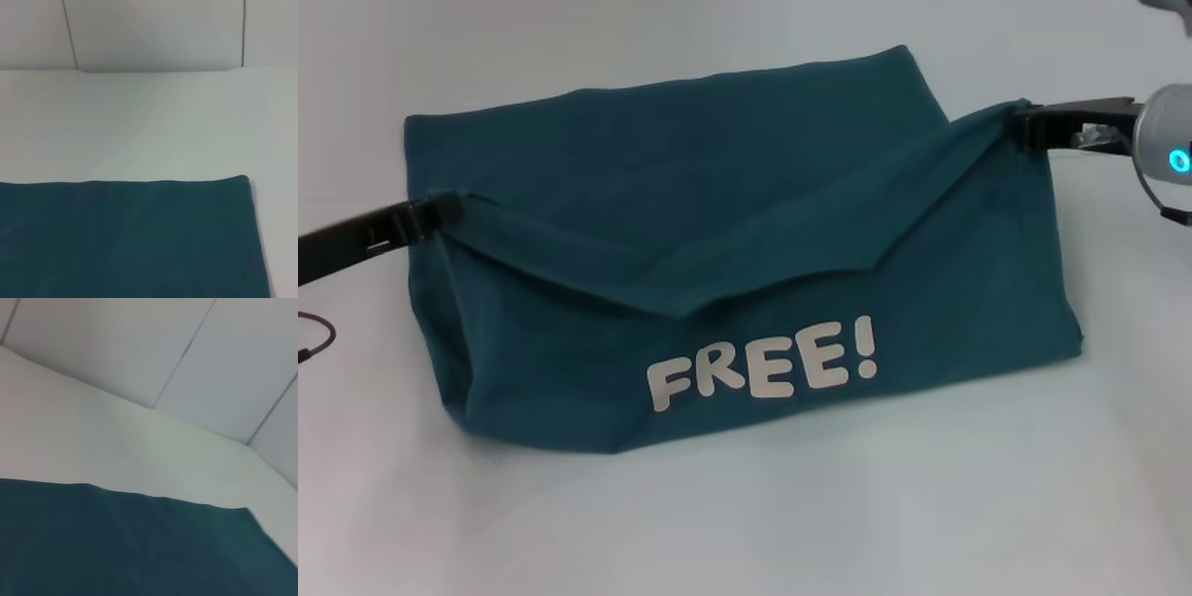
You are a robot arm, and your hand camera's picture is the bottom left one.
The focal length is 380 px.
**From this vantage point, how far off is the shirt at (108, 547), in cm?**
About 41.0cm.

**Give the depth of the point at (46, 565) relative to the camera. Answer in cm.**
About 34.2cm.

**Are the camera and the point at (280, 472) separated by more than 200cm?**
No.

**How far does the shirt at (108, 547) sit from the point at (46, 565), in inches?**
About 3.3in.

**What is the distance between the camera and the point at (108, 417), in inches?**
About 29.9in.

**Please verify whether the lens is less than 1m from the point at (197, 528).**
Yes.

